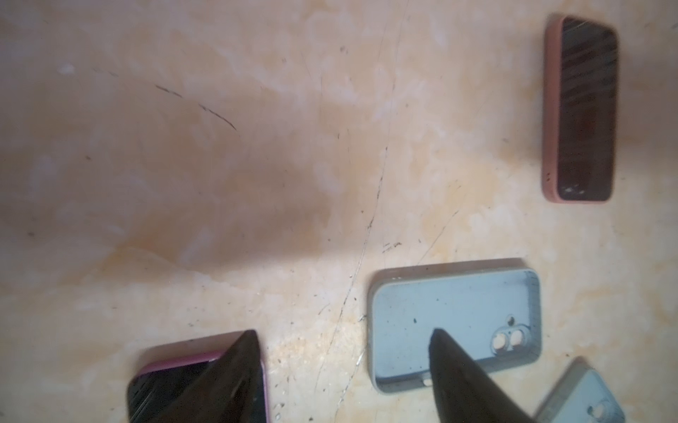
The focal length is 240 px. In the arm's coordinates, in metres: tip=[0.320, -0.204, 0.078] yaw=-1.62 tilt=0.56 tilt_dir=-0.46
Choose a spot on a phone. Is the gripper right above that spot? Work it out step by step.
Phone: at (582, 59)
Spot straight below the gripper: (316, 293)
Offset right in the picture ≈ 0.224 m
Offset up in the picture ≈ 0.175 m
Picture right, in the arm's axes = (cos(yaw), sin(yaw)) = (cos(-1.62), sin(-1.62)) = (-0.049, -0.999)
Picture up, in the arm's axes = (-sin(yaw), cos(yaw)) = (0.999, -0.049)
Move = offset right × picture right + offset up × picture up = 0.224 × (-0.049, -0.999) + 0.175 × (0.999, -0.049) = (0.164, -0.232) m
Target = tip + move = (0.320, -0.204) + (0.164, -0.232) = (0.484, -0.436) m
Distance to move = √(0.164² + (-0.232)²) = 0.284 m
Lined up (within 0.02 m)? 0.284 ≥ 0.02, so no
